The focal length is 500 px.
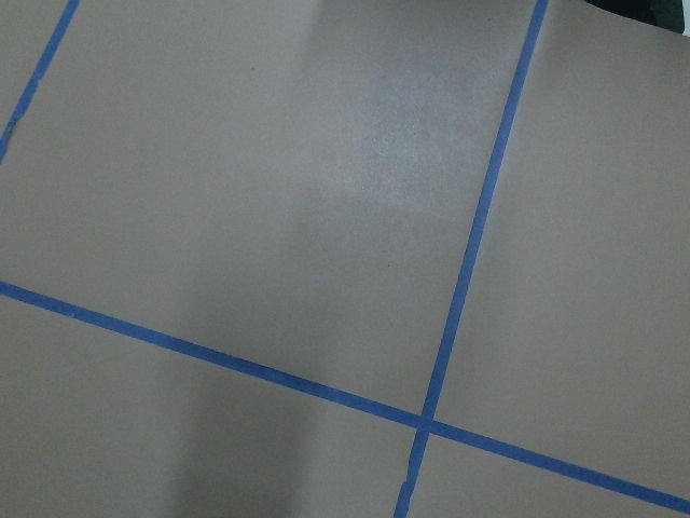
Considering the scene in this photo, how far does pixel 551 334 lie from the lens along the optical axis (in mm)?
407

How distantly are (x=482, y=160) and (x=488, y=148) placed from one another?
0.51 inches

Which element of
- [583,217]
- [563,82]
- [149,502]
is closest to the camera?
[149,502]

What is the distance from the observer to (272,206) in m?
0.428

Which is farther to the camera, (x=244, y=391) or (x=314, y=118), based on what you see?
(x=314, y=118)

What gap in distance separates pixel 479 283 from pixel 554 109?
17.6cm

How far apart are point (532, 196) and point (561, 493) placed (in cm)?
23.8

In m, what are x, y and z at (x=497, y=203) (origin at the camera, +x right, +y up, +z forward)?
(0.130, 0.046, 0.429)

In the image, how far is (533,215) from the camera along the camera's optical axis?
0.427 metres

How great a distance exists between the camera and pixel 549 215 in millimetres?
427

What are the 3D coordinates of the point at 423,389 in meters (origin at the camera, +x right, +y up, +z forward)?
(0.061, -0.105, 0.397)

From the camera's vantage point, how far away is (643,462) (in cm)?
38.7

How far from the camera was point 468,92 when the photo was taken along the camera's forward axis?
453 millimetres

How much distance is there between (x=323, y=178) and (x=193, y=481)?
264mm

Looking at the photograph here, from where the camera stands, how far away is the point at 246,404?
393 mm

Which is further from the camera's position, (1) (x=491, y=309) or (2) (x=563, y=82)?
(2) (x=563, y=82)

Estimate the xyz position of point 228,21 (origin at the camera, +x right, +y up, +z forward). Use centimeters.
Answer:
(-11.1, 22.2, 46.9)

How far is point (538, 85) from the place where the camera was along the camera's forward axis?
0.454 metres

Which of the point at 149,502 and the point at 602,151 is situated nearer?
the point at 149,502

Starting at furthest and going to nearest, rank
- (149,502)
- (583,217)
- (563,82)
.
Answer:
(563,82), (583,217), (149,502)

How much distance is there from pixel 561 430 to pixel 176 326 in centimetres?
31.8

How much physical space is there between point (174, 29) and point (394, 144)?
234 mm

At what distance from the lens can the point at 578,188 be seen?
432 millimetres
